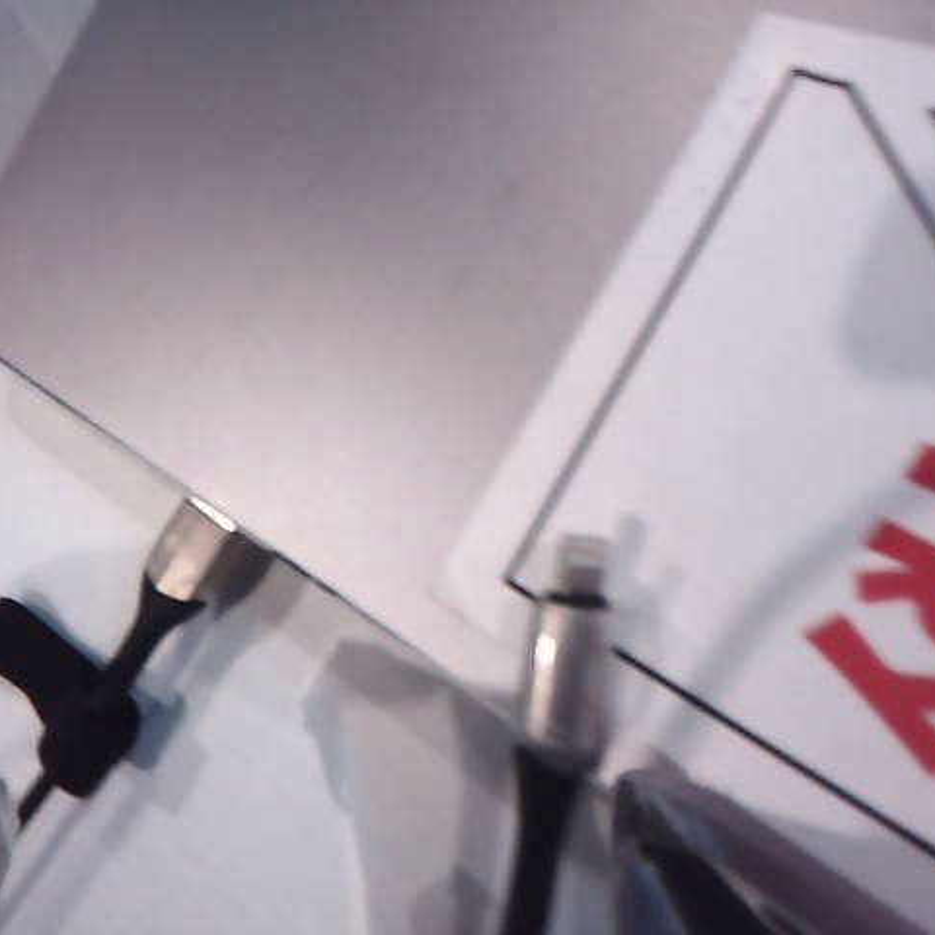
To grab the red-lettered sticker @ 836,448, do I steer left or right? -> Right.
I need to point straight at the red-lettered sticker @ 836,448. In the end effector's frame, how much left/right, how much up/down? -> 6.2cm right, then 3.1cm up.
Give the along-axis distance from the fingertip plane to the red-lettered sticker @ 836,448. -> Approx. 2.8cm.
